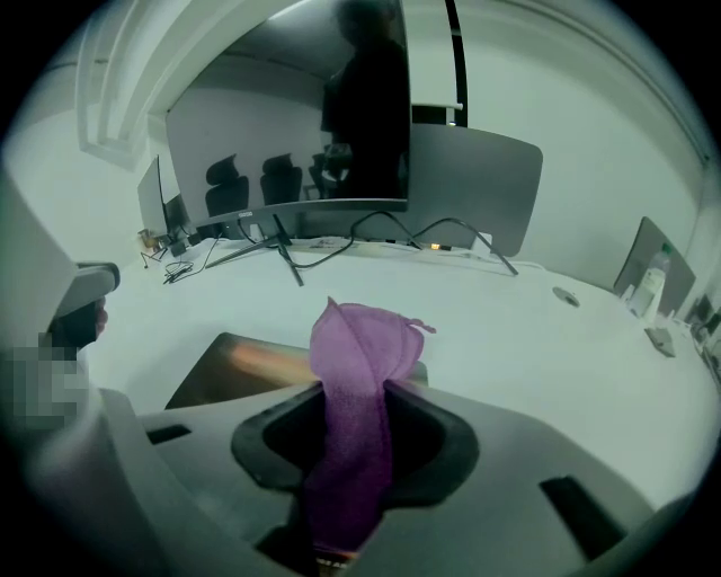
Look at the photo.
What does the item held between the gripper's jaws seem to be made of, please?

Soft fabric

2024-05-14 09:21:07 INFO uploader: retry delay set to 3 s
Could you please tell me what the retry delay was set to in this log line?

The retry delay was set to 3 s.

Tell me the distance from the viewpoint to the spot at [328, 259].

33.2cm

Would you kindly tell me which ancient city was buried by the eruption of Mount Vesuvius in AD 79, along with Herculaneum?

The city of Pompeii was buried along with Herculaneum in AD 79.

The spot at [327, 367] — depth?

10.1cm

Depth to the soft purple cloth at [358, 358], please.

9.9cm

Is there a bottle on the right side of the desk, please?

Yes, there is.

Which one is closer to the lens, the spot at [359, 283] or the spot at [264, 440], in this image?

the spot at [264, 440]

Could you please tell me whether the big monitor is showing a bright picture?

No, the big monitor's screen is dark and only shows reflections.

